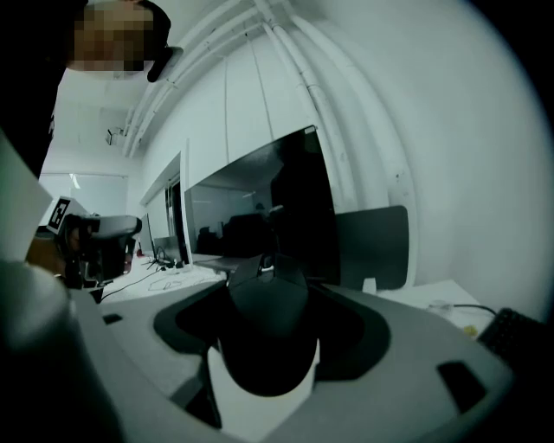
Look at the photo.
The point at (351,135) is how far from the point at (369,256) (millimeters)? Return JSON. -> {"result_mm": 452}
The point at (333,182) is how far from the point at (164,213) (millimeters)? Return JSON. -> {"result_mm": 2099}
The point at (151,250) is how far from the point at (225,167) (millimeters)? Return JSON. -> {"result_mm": 1388}
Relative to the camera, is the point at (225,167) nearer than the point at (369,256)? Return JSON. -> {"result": false}
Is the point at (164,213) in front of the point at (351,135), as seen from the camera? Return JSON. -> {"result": false}
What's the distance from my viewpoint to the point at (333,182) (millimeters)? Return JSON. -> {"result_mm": 378}
